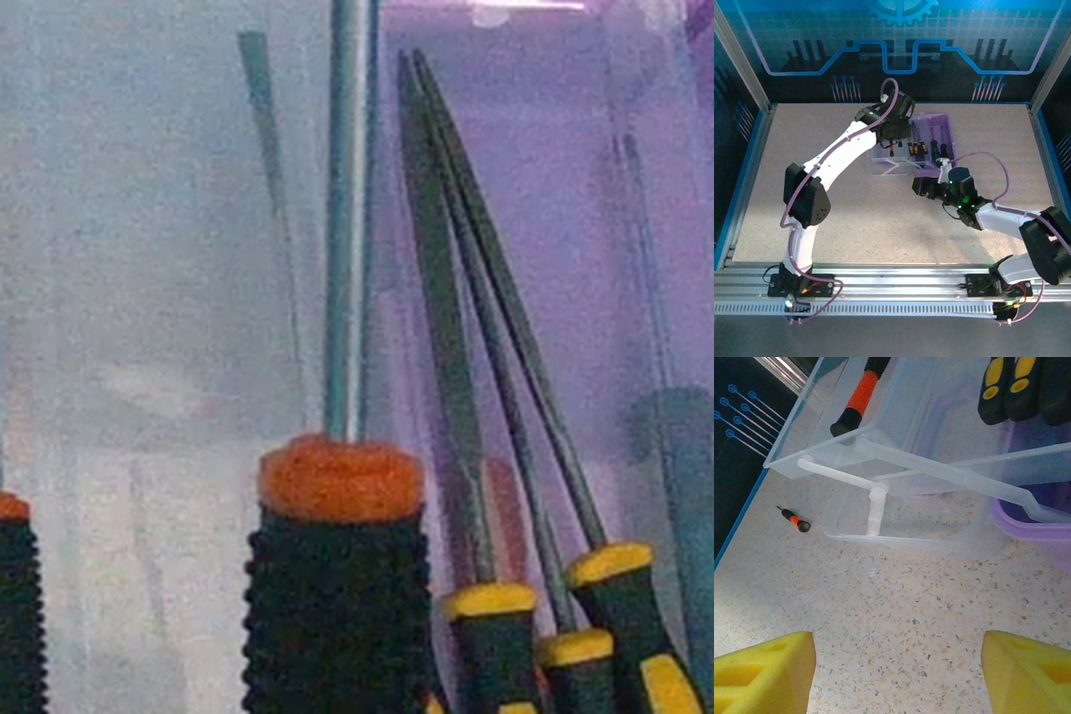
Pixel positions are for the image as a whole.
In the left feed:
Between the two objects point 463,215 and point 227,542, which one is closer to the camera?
point 463,215

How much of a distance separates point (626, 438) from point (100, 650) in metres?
0.152

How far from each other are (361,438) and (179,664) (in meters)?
0.212

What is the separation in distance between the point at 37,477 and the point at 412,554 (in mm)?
219

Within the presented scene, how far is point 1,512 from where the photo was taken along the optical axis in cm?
16.2

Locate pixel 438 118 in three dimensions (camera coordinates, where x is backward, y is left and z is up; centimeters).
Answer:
(-24.8, -1.7, 4.9)

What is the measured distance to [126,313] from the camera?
0.983ft

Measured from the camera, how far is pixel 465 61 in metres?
0.260

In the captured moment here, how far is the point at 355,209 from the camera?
81 millimetres

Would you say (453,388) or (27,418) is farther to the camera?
(27,418)

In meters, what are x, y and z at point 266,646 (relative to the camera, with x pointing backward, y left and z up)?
(-0.080, 0.006, -0.021)

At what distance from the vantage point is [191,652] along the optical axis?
0.280 metres

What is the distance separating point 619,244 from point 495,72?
2.35 inches

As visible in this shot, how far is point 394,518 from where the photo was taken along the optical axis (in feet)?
0.262

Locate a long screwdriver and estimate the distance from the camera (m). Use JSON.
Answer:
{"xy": [337, 709], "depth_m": 0.078}

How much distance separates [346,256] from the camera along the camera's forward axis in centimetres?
8.1

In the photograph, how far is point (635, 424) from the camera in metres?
0.323

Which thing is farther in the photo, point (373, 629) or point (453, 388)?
point (453, 388)
